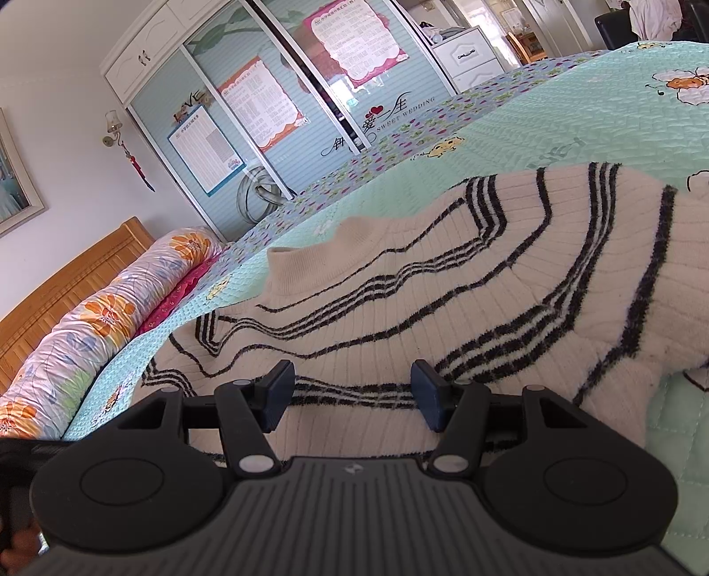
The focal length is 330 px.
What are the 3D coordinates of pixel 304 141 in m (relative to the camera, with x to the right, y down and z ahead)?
(-0.357, -1.018, 2.096)

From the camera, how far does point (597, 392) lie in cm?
7.5

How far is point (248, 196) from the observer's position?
231.2cm

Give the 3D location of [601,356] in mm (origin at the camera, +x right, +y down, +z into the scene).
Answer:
(77, 21, 82)

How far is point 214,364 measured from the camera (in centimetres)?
24.4

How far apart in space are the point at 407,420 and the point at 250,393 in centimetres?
5.7

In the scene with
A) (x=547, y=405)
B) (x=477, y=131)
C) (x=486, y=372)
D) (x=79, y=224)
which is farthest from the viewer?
(x=79, y=224)

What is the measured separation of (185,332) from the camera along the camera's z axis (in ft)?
0.979

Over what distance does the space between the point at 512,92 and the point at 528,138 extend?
492mm

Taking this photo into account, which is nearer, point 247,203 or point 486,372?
point 486,372

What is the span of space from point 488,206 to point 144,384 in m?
0.303

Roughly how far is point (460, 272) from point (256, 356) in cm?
14.1

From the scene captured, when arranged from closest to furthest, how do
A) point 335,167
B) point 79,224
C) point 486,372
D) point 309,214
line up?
point 486,372 < point 309,214 < point 79,224 < point 335,167

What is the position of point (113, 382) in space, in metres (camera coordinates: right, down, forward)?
(-0.676, 0.259, 0.711)

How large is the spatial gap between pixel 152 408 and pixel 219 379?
15.7cm

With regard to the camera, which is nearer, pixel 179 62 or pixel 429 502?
pixel 429 502

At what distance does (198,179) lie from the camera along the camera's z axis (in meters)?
2.253

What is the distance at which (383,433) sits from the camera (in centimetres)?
11.3

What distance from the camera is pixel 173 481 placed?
0.047 meters

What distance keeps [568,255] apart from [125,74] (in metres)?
3.102

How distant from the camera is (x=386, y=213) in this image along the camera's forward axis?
405 mm

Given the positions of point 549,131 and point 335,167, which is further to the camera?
point 335,167

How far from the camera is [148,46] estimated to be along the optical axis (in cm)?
165.2
